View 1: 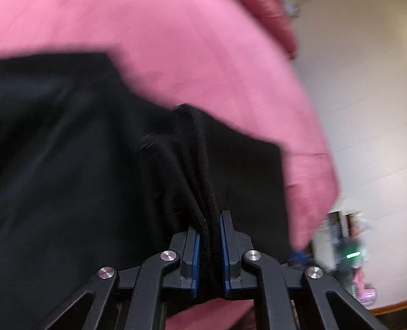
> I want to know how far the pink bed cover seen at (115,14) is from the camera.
22.5cm
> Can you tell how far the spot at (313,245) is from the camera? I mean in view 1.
153.7cm
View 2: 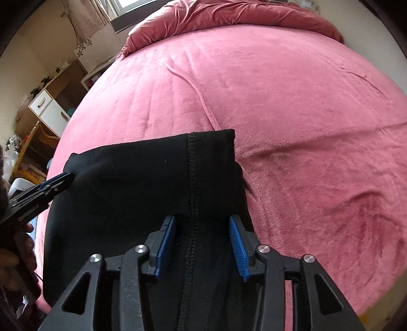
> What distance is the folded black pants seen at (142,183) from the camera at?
14.9cm
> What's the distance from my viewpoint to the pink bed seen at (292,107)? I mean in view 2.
18.9cm
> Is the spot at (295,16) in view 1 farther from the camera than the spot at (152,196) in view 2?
yes
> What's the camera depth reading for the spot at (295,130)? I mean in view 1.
65.9cm
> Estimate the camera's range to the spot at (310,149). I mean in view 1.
74.6cm
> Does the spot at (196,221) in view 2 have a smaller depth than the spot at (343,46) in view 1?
yes
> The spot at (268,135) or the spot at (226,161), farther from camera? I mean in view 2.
the spot at (268,135)
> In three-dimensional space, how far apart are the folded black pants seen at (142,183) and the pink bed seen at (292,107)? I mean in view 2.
23.0cm
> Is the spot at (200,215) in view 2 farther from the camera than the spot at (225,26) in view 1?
no
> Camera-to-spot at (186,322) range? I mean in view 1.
17.2cm
